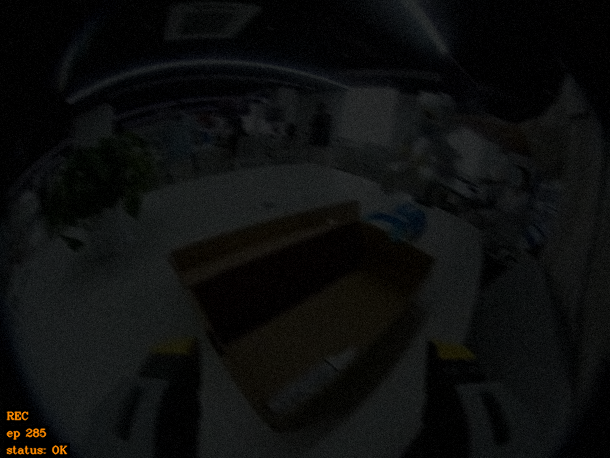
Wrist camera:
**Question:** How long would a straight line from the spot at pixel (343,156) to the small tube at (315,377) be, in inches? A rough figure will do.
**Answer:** About 197 inches

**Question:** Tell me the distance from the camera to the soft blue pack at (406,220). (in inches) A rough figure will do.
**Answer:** About 19 inches

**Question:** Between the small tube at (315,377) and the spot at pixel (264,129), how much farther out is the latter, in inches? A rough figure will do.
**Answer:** About 121 inches

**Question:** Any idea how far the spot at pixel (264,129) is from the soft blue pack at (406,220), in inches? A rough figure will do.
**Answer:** About 146 inches

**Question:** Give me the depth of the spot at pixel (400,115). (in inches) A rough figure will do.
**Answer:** About 143 inches

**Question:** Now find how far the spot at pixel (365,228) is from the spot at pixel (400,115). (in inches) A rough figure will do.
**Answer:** About 193 inches

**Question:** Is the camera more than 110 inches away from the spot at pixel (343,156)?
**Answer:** Yes

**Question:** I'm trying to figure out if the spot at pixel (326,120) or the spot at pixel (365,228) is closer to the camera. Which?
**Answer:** The spot at pixel (365,228)

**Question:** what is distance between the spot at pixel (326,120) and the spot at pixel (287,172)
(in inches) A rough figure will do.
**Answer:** About 105 inches

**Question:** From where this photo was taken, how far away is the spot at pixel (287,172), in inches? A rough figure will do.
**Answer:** About 40 inches

